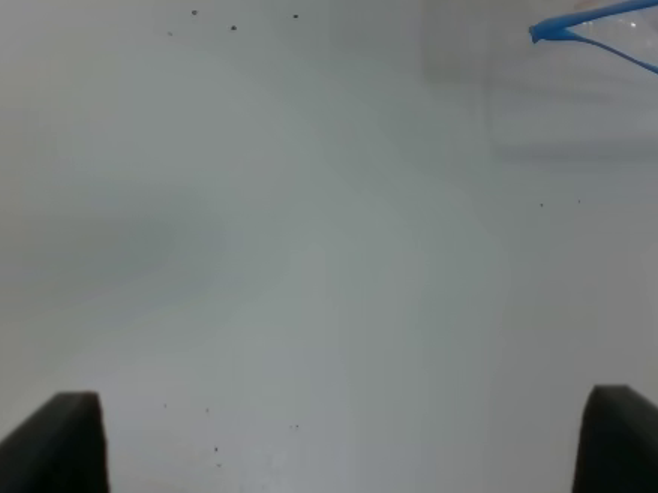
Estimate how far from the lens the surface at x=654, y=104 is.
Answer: Maybe 18.3 in.
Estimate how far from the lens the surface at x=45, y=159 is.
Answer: Maybe 16.7 in.
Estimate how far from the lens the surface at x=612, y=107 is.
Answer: Maybe 18.2 in.
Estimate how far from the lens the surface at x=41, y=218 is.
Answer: Maybe 16.1 in.
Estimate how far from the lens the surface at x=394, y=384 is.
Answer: Maybe 14.7 in.
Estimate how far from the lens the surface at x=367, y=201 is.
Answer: Maybe 16.7 in.
